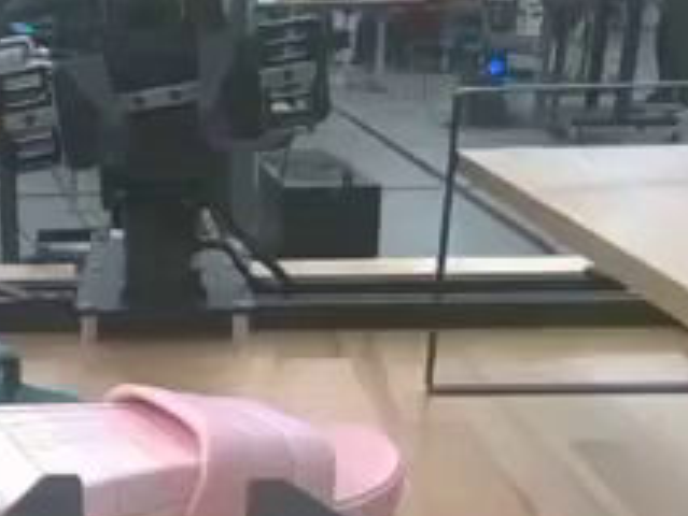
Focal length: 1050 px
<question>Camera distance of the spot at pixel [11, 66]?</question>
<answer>The depth is 590 mm.</answer>
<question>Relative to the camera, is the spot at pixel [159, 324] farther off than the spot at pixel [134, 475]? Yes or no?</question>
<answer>Yes</answer>
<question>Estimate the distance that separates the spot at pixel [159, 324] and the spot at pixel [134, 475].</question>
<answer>331 mm or so.</answer>
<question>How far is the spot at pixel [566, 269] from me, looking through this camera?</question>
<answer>It's 882 mm away.</answer>
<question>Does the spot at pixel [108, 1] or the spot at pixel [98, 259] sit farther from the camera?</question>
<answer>I think the spot at pixel [98, 259].</answer>
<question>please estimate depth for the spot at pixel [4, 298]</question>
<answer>Estimated at 740 mm.</answer>
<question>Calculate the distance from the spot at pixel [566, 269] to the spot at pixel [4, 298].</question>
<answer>It's about 435 mm.</answer>
